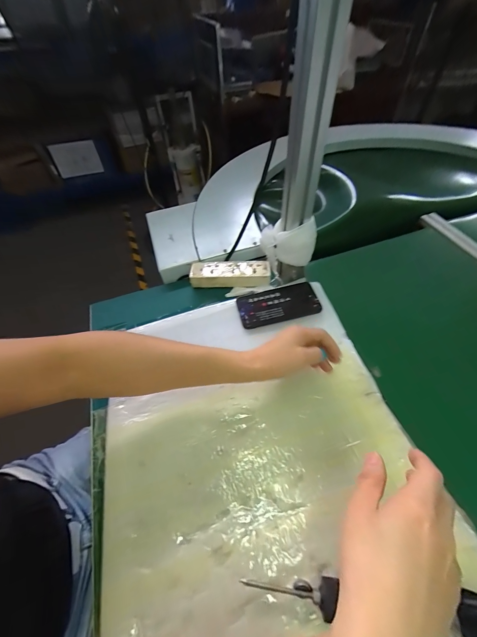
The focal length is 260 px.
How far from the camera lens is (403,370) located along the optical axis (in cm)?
74.9

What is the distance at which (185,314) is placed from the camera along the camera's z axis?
0.52m

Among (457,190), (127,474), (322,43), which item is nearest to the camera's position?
(322,43)

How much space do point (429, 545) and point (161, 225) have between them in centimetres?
72.6

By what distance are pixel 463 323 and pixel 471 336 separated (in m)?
0.04

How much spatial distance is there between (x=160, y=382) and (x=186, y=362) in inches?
1.80

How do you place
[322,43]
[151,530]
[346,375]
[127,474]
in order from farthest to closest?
1. [346,375]
2. [127,474]
3. [151,530]
4. [322,43]

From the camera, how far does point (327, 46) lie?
0.28 metres

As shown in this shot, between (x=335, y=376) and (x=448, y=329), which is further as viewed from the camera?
(x=448, y=329)

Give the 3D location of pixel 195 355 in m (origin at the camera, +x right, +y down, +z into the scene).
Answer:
(-0.057, 0.048, 0.345)

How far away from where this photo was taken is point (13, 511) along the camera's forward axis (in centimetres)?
33.1

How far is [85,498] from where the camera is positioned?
40.8 cm

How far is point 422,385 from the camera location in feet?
2.37

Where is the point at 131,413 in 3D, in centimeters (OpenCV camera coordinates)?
(-16.6, 14.7, 40.8)

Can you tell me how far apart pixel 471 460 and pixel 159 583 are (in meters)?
0.71

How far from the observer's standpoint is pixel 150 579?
29.5 cm

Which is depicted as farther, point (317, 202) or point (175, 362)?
point (317, 202)

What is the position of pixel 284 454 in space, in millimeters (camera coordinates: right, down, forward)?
(64, 187, 363)

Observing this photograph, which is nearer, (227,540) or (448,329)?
(227,540)

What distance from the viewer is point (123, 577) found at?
0.967 feet

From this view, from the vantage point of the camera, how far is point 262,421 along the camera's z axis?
39.0 centimetres

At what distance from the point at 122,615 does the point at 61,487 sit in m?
0.21

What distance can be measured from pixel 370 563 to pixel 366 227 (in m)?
0.71
